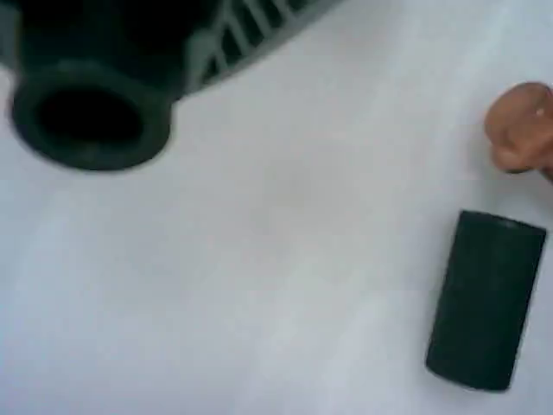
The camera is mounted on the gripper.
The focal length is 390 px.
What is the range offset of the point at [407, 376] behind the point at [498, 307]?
2.2 centimeters.
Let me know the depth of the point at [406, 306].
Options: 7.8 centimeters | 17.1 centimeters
17.1 centimeters
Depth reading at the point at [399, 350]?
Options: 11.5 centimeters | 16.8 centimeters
16.8 centimeters
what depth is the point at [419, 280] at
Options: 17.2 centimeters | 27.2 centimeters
17.2 centimeters
